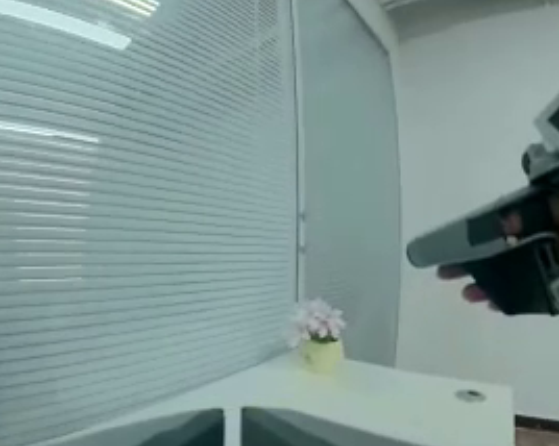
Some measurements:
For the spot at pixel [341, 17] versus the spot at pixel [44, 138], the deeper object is the spot at pixel [341, 17].
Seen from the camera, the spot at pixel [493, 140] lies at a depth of 157.3 cm.
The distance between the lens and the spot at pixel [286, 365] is 77.8 cm.
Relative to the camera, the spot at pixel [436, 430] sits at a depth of 45.4 cm.
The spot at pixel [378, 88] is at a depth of 162.0 cm.
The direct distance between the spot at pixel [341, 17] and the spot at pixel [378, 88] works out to 42.0 cm.
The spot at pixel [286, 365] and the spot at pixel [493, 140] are 161.8 cm apart.
